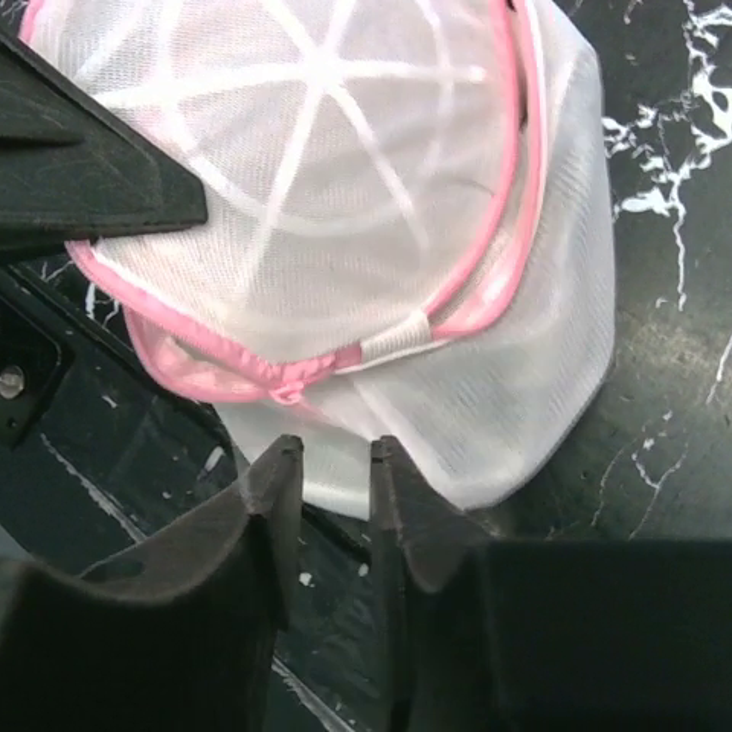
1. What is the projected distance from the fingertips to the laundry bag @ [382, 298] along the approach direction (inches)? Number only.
2.3
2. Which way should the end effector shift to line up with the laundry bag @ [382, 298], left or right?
right
